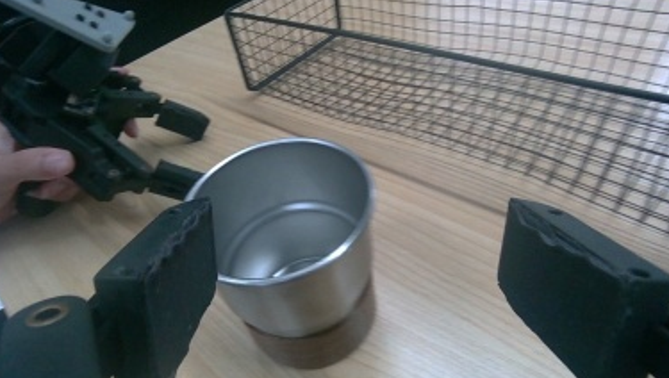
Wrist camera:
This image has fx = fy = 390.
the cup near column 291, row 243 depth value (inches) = 8.3
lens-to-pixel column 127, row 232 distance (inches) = 10.6
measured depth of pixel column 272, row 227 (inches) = 8.1
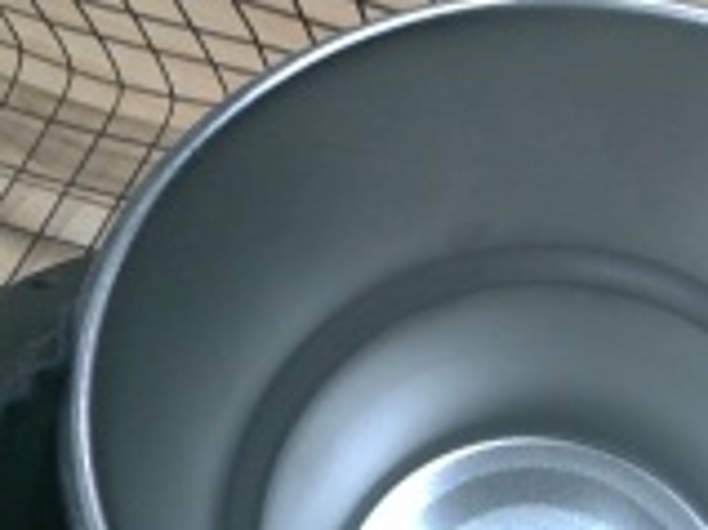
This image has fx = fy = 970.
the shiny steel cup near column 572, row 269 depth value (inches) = 4.1
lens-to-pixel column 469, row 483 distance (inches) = 4.6
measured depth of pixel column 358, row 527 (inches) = 4.5
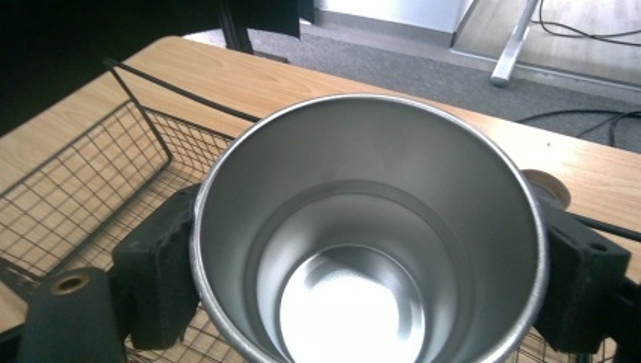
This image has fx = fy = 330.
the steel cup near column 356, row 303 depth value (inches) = 4.1
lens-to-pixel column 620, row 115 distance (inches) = 51.0
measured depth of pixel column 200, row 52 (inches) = 19.2
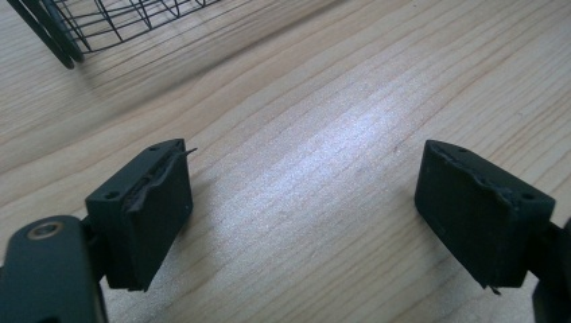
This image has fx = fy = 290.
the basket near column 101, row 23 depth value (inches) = 5.4
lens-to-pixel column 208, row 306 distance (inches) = 3.5
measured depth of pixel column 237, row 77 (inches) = 5.0
